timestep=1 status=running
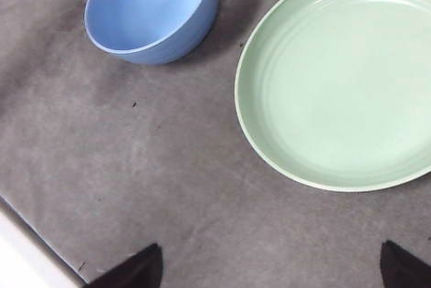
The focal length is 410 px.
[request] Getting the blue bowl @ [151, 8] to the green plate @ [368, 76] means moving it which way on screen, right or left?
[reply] right
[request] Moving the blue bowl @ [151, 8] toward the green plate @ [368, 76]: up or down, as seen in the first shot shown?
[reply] down
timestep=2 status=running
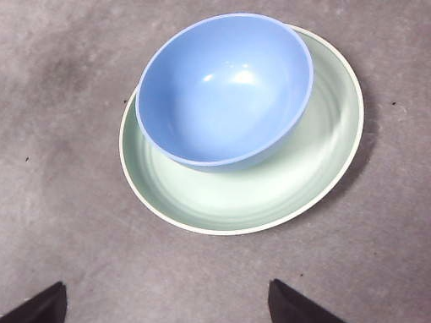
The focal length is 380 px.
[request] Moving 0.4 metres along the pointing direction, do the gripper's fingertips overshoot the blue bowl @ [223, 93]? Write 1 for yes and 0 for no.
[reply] 1
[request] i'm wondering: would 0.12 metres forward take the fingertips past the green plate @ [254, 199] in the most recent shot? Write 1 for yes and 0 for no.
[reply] 0
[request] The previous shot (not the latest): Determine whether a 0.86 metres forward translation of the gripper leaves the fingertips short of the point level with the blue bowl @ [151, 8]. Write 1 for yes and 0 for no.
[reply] 0
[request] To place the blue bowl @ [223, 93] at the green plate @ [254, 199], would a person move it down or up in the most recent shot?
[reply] down
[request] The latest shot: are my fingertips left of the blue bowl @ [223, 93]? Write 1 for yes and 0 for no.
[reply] 1
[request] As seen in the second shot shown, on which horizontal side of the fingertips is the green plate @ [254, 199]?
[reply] right
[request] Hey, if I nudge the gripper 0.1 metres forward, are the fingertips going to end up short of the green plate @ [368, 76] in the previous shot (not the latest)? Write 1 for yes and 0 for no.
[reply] 1
